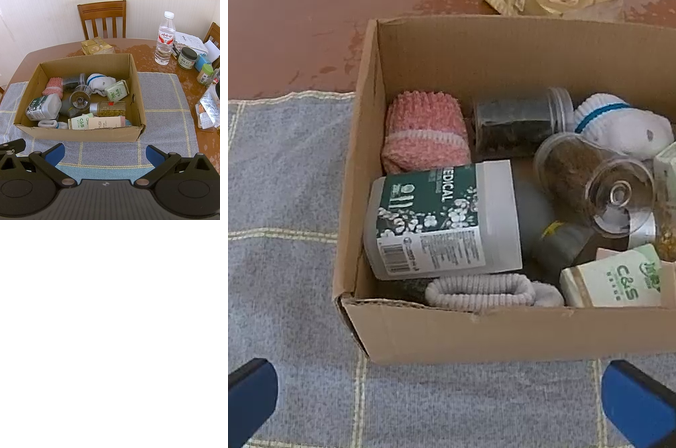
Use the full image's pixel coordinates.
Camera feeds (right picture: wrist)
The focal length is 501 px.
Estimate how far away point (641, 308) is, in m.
0.21
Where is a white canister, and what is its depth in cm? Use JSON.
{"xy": [443, 221], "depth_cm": 25.6}
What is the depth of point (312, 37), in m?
0.48
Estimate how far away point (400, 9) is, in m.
0.51
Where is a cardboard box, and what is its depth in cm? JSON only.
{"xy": [580, 332], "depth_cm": 24.2}
